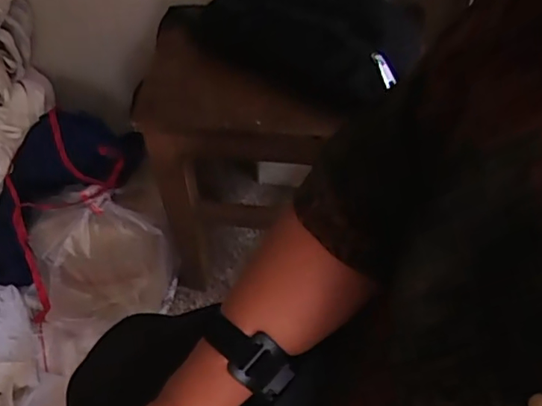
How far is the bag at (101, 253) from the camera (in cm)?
90.9
